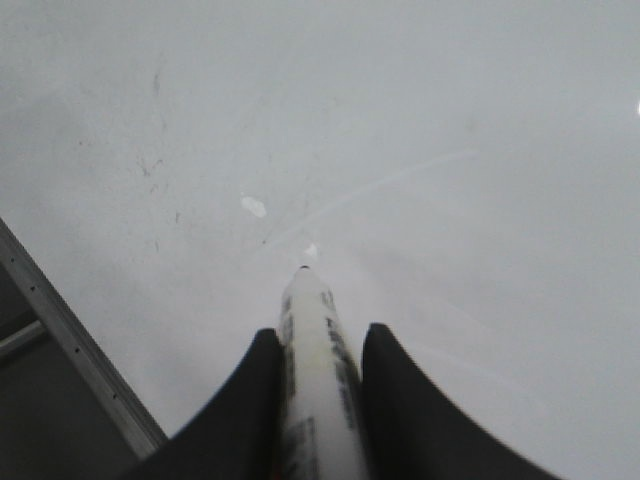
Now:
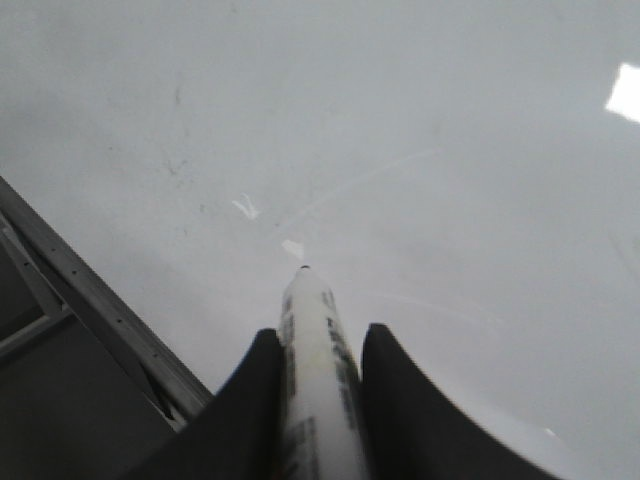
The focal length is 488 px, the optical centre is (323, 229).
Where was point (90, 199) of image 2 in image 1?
[55, 202]
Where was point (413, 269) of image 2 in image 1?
[436, 306]
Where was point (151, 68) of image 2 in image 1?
[129, 51]
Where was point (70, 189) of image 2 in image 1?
[34, 190]
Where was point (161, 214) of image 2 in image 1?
[131, 223]
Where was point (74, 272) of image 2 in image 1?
[32, 288]
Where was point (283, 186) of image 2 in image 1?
[274, 193]
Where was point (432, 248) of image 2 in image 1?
[462, 280]
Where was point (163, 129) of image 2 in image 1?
[138, 122]
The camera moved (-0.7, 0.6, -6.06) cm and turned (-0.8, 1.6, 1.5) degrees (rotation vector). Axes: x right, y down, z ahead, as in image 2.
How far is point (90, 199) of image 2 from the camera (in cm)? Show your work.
Match in image 1: (55, 202)
Lens distortion: small
Without the rotation = (55, 202) rotated by (0.8, -1.6, -1.5) degrees = (36, 202)
Parallax in x = 36 - 90 = -54 px
Pixels from centre = 36 - 323 = -287 px
Depth = (focal length · move right - pixels from centre · move ahead) / parallax = (488 · (-0.7) - (-287) · (-6.06)) / (-54) = (-341.6 - 1739.22) / (-54) = -2080.82 / (-54) = 38.5 cm
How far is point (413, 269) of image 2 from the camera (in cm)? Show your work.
Match in image 1: (436, 306)
Lens distortion: small
Without the rotation = (436, 306) rotated by (0.8, -1.6, -1.5) degrees = (423, 296)
Parallax in y = 296 - 269 = 27 px
Pixels from centre = 296 - 229 = 67 px
Depth = (focal length · move down - pixels from centre · move ahead) / parallax = (488 · 0.6 - 67 · (-6.06)) / 27 = (292.8 - (-406.02)) / 27 = 698.82 / 27 = 25.9 cm
